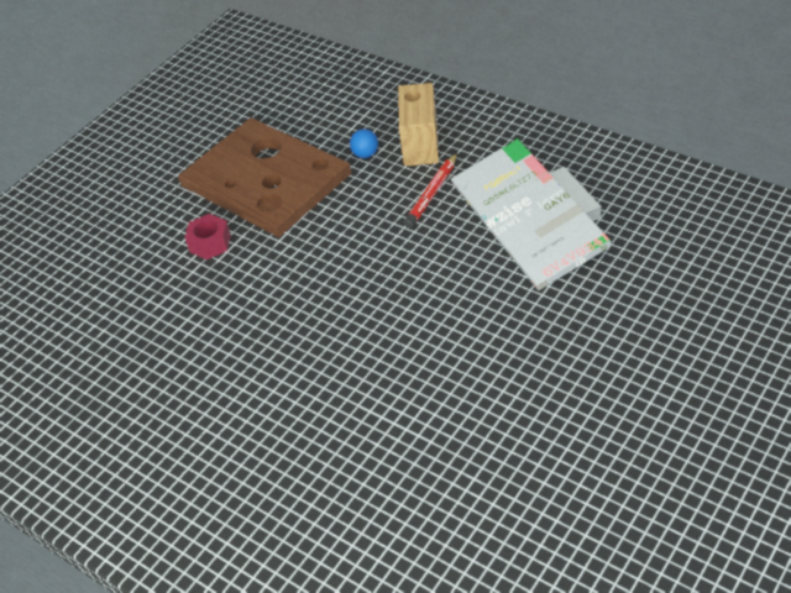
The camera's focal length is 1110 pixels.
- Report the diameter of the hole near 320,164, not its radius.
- 0.018 meters
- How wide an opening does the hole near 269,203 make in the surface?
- 0.026 meters
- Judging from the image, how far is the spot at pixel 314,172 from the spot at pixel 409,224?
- 0.126 meters
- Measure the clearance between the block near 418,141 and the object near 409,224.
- 0.010 meters
